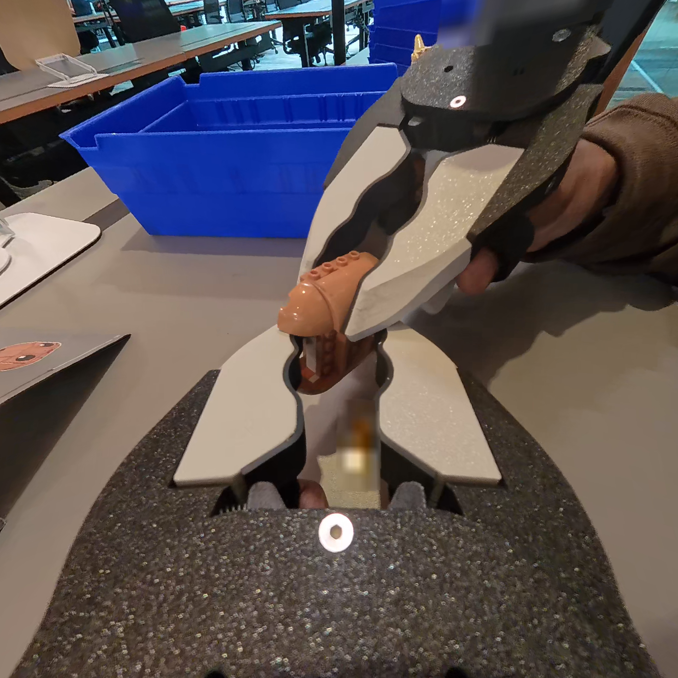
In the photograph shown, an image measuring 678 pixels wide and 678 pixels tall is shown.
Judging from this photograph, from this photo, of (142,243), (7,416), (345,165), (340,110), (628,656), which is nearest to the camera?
(628,656)

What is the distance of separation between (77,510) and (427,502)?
199mm

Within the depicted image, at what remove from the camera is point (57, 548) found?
0.488ft

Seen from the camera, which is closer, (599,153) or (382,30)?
(599,153)

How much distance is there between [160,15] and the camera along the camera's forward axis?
86.14 inches

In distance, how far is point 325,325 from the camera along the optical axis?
11.1 cm

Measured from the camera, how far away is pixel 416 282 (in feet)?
0.340

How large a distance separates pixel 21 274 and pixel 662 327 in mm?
572

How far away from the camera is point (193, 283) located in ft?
0.898

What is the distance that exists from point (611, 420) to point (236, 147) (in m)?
0.328

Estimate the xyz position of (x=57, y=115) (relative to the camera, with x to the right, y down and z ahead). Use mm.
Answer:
(-1284, -1021, 1299)

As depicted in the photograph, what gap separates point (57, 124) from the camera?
4.292 ft

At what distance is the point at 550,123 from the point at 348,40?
580.0 cm

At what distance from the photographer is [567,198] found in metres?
0.147

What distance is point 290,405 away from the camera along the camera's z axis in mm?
79

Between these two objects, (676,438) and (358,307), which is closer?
(358,307)

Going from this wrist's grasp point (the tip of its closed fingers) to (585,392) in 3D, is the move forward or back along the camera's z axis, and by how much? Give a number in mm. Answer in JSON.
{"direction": "forward", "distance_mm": 39}

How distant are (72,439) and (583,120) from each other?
30.5 cm

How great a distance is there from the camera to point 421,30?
58.4cm

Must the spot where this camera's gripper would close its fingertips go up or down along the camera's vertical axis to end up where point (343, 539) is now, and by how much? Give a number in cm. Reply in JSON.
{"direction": "down", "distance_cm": 4.6}

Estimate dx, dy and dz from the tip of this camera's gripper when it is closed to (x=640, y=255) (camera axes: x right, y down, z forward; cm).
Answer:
(22.1, -5.2, 6.4)

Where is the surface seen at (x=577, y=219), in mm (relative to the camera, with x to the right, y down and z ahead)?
(137, -69, 163)

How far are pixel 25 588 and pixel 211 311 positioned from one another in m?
0.187

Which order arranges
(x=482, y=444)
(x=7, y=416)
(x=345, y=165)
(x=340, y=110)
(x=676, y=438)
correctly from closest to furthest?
(x=482, y=444) < (x=345, y=165) < (x=676, y=438) < (x=7, y=416) < (x=340, y=110)

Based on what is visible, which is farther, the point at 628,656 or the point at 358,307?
the point at 358,307

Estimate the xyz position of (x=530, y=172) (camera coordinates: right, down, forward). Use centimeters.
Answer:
(6.6, -5.7, 9.8)

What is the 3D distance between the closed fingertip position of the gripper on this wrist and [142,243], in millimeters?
297
